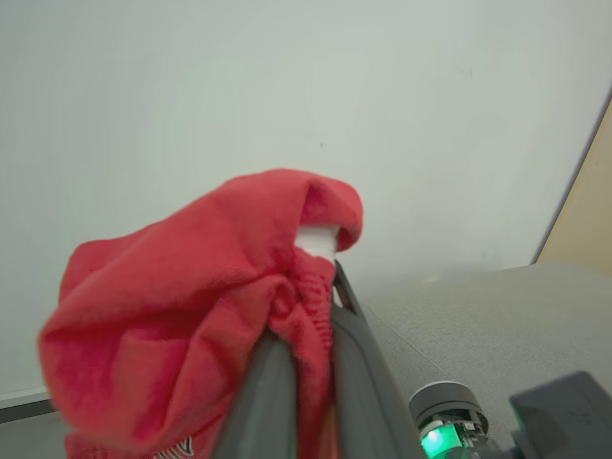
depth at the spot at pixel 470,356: 506 millimetres
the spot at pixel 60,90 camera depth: 450 millimetres
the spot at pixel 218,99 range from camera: 567 millimetres
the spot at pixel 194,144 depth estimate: 571 millimetres
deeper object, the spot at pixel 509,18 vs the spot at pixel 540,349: The spot at pixel 509,18
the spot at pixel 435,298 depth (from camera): 670 millimetres
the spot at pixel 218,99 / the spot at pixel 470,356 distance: 627 millimetres
